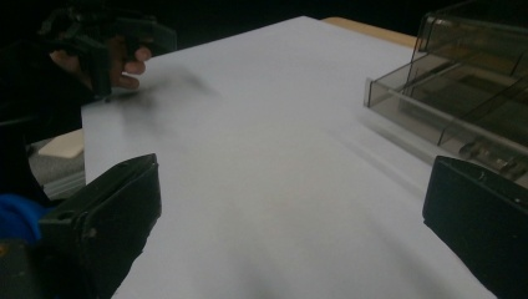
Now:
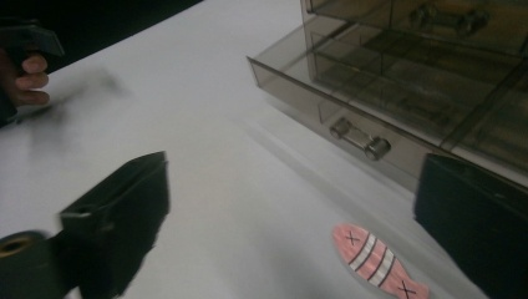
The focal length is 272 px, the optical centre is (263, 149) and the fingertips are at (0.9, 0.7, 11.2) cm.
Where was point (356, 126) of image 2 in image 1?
[488, 149]
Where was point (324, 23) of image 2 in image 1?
[431, 60]
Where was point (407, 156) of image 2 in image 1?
out of view
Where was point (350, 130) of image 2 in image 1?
[480, 152]
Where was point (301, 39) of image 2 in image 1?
[406, 73]
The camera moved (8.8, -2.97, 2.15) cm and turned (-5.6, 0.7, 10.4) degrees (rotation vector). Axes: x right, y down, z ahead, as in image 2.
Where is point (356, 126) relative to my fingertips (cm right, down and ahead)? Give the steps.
Same point in image 1: (488, 149)
Lens distortion: small
With the camera's turn undone = (488, 149) rotated by (5.6, -0.7, -10.4) degrees = (479, 82)
Parallax in x = 479 - 356 = 123 px
Pixels from centre = 479 - 263 = 216 px
Depth = (focal length * move right - pixels from centre * move ahead) / parallax = (272 * 8.8 - 216 * 2.15) / 123 = (2393.6 - 464.4) / 123 = 1929.2 / 123 = 15.7 cm
Right of the camera = (x - centre x) * depth / focal length = (356 - 263) * 15.7 / 272 = 5.4 cm
Down from the camera = (y - centre y) * depth / focal length = (126 - 149) * 15.7 / 272 = -1.3 cm
From the fingertips = (right, down, depth) - fingertips = (5.4, -1.3, 15.7) - (0.9, 0.7, 11.2) = (4.5, -2.0, 4.5) cm
Would the fingertips close on that exact spot? no
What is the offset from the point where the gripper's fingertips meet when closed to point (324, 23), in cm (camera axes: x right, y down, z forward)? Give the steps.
Same point in image 1: (431, 60)
Lens distortion: small
With the camera's turn undone = (431, 60) rotated by (5.6, -0.7, -10.4) degrees = (412, 0)
Parallax in x = 412 - 324 = 88 px
Pixels from centre = 412 - 263 = 149 px
Depth = (focal length * move right - pixels from centre * move ahead) / parallax = (272 * 8.8 - 149 * 2.15) / 88 = (2393.6 - 320.35) / 88 = 2073.25 / 88 = 23.6 cm
Right of the camera = (x - centre x) * depth / focal length = (324 - 263) * 23.6 / 272 = 5.3 cm
Down from the camera = (y - centre y) * depth / focal length = (23 - 149) * 23.6 / 272 = -10.9 cm
From the fingertips = (right, down, depth) - fingertips = (5.3, -10.9, 23.6) - (0.9, 0.7, 11.2) = (4.4, -11.6, 12.4) cm
Would the fingertips close on that exact spot? no
